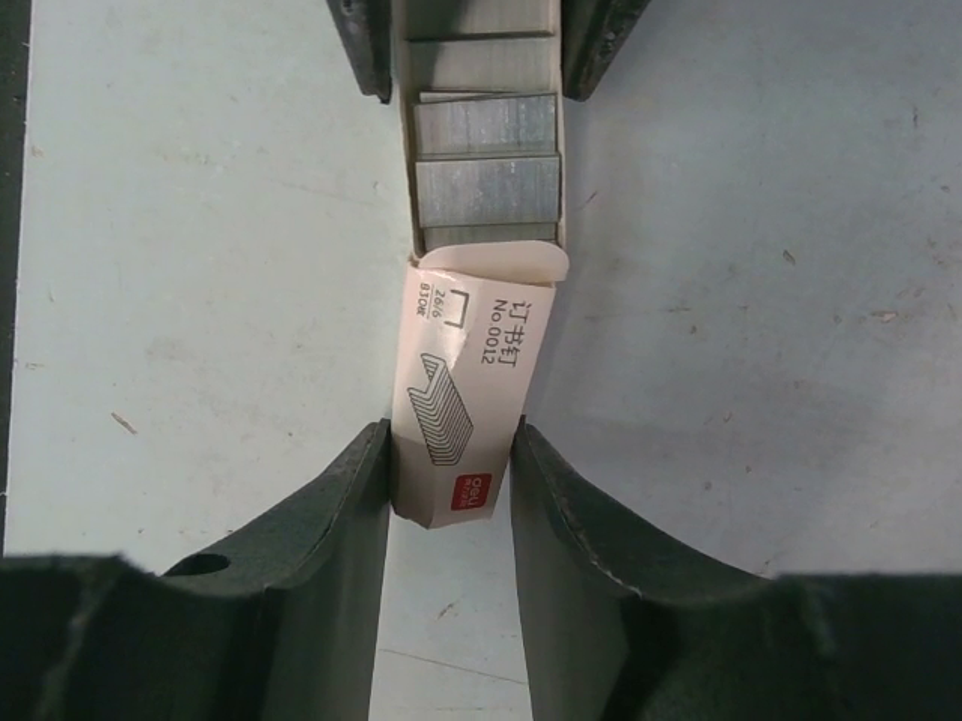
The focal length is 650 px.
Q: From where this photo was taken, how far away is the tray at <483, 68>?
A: 11.5 centimeters.
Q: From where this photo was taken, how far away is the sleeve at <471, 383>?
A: 12.7 centimeters.
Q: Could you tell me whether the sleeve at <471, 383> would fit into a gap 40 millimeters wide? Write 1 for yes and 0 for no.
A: 1
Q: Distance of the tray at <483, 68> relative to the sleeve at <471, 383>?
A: 5.8 centimeters.
